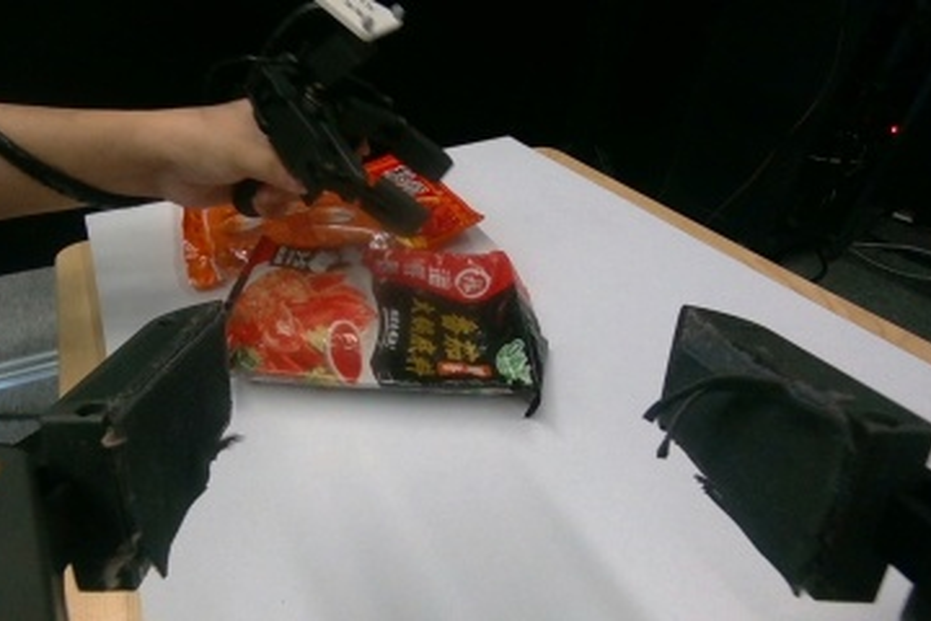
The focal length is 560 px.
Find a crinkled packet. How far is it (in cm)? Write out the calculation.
Pixel: (355, 316)
Opposite edges: (231, 295), (541, 337)
Size in the image = sqrt((541 - 231)^2 + (337 - 295)^2) = 313 px
True size ≈ 21.3 cm
Distance = focal length * true size / size in the image = 560 * 21.3 / 313 = 38.1 cm
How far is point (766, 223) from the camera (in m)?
1.49
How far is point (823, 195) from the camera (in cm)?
155.2
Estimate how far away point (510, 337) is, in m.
0.36
